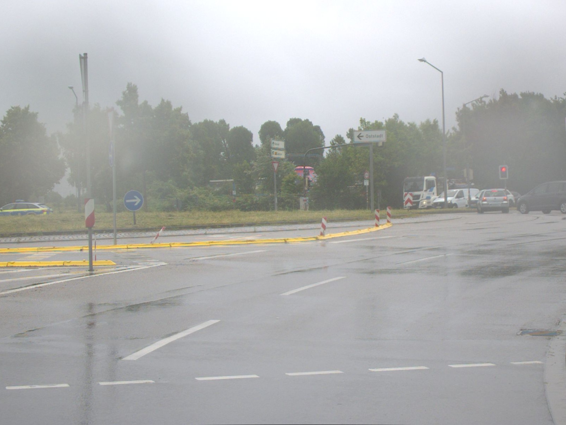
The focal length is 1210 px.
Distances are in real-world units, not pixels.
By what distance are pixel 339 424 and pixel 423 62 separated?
126 feet

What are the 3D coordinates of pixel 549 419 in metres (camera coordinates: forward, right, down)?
(8.04, 1.77, 1.36)

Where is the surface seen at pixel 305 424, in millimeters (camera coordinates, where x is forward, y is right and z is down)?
(7738, 140, 1341)

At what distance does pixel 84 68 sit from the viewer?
68.1 ft

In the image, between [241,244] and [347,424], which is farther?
[241,244]

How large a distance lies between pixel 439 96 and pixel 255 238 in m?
16.1

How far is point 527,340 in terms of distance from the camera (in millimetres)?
12014

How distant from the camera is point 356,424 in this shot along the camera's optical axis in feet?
25.2

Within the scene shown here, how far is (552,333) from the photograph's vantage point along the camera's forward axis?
40.9ft

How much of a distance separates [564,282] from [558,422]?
392 inches

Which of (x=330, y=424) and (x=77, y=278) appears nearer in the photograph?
(x=330, y=424)

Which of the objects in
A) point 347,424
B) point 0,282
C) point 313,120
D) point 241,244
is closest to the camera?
point 347,424

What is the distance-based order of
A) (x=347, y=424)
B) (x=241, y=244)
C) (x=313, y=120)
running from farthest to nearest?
(x=313, y=120), (x=241, y=244), (x=347, y=424)

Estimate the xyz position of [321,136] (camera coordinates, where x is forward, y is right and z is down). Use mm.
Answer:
(45772, 1448, -2860)

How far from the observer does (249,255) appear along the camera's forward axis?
2433 centimetres

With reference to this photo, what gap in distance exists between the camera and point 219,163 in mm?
35406

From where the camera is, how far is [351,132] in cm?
4574

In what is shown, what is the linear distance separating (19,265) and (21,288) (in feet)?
14.4

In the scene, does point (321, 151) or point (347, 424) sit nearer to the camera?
point (347, 424)

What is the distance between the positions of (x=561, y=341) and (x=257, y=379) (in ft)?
12.4

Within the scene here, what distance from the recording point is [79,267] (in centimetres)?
2156

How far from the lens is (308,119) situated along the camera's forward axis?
45852 millimetres

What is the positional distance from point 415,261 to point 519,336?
33.1 meters
